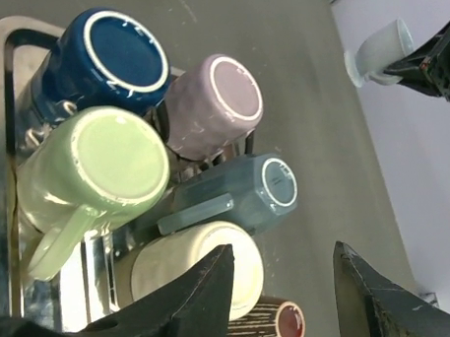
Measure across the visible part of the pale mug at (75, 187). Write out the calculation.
Actual size ~ 11.4 cm
Endpoints: (29, 220), (154, 131)
Apparent size = sqrt((154 - 29)**2 + (220 - 131)**2) = 153 px
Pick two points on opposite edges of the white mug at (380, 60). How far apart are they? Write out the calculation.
Actual size ~ 10.2 cm
Endpoints: (352, 79), (411, 41)
Apparent size = sqrt((411 - 352)**2 + (79 - 41)**2) = 70 px
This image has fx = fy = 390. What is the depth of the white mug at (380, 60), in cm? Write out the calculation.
Depth = focal length * actual size / apparent size = 390 * 10.2 / 70 = 56.8 cm
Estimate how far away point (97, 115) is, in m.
0.264
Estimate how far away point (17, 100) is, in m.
0.311
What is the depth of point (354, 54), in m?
0.611
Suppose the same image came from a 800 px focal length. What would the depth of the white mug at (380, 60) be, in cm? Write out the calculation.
Depth = focal length * actual size / apparent size = 800 * 10.2 / 70 = 116.6 cm
